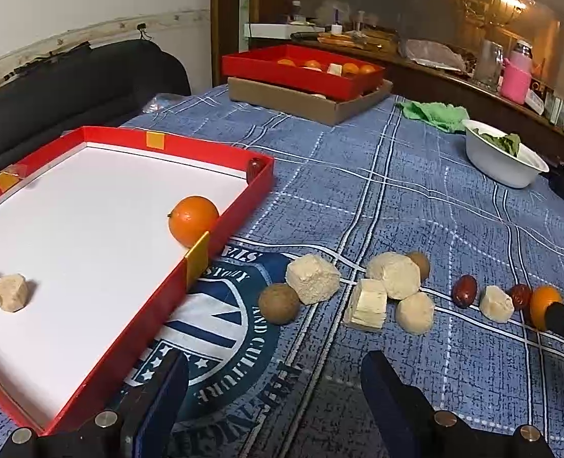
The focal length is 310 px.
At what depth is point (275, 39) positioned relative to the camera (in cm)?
98.0

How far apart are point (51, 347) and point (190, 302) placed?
0.089 metres

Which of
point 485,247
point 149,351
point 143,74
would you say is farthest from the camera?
point 143,74

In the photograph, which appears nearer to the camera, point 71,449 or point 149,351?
point 71,449

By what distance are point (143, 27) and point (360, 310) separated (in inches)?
53.53

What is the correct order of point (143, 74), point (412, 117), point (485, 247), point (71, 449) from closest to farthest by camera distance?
point (71, 449) < point (485, 247) < point (412, 117) < point (143, 74)

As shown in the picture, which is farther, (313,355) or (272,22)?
(272,22)

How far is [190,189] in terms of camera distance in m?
0.261

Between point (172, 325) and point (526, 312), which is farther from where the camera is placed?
point (526, 312)

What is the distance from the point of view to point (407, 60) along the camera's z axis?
2.574 ft

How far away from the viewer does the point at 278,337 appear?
15.8cm

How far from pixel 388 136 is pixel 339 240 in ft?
0.871

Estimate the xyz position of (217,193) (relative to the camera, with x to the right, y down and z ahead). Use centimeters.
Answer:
(-5.4, -3.1, 26.0)

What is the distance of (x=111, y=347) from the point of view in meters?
0.115

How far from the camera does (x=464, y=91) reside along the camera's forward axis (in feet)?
2.230

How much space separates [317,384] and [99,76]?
4.077ft

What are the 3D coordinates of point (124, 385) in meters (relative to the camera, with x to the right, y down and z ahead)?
(-0.079, 0.076, 0.127)

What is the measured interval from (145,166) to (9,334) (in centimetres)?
20.7

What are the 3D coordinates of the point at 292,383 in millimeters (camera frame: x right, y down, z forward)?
(5, 75, 138)

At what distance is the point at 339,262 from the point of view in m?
0.205

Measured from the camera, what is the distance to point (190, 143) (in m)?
0.290

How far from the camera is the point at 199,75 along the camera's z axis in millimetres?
1461

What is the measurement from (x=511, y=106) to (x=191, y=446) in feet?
3.051
